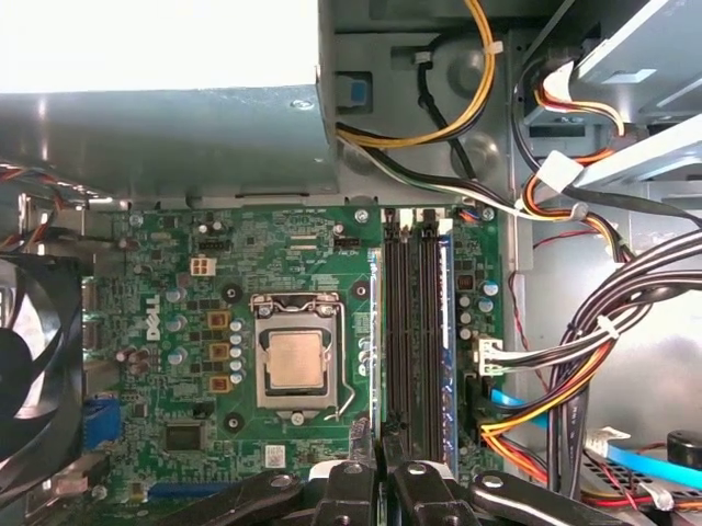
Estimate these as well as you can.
Compare the depth of the black fan seen at (22, 363) and the metal-capped processor socket seen at (297, 363); which is closer to the camera?
black fan
the depth at the spot at pixel (320, 416)? Answer in centimetres. Number only.
25.3
how far between the spot at pixel (354, 352) and the spot at pixel (430, 242)
Answer in centimetres. Number only.
7.7
Find the depth of the spot at pixel (43, 339). Answer in centimetres. Number only.
19.0
how far away is the spot at pixel (472, 361) from the camera in this shot
Answer in centimetres. Number only.
24.0
Guess how far the spot at pixel (354, 352) is from the lens. Answer in centimetres. Number only.
25.4
